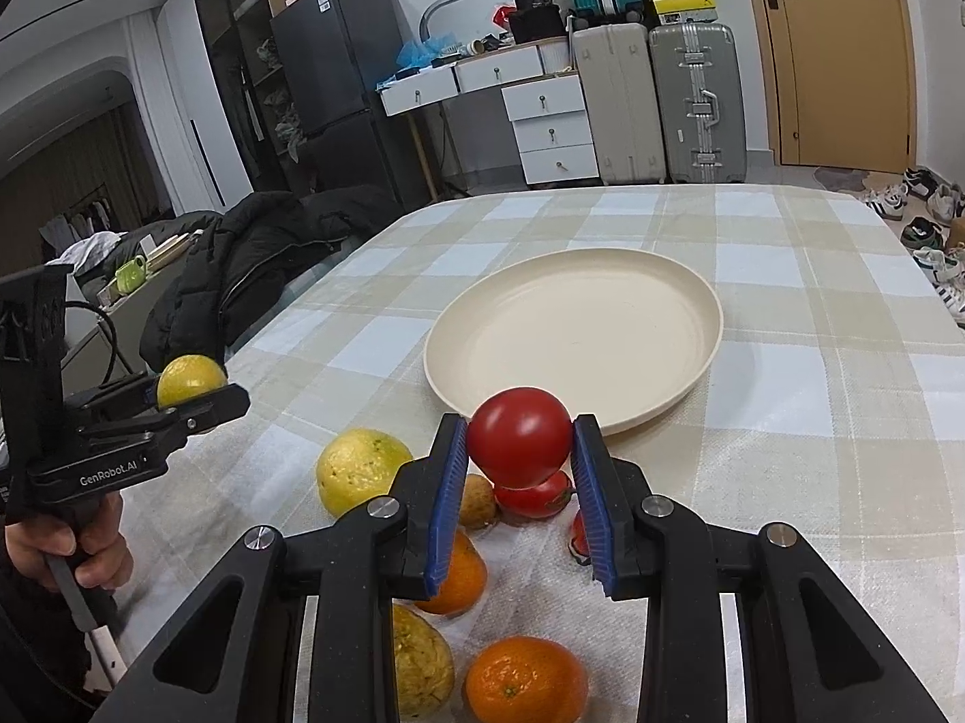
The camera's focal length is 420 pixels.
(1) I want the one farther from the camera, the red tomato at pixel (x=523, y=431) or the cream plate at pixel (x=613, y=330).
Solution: The cream plate
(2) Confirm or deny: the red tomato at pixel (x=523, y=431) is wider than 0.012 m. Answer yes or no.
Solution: Yes
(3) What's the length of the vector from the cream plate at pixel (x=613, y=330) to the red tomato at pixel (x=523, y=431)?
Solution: Approximately 0.202 m
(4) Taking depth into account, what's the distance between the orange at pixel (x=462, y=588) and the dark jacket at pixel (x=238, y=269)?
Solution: Approximately 0.794 m
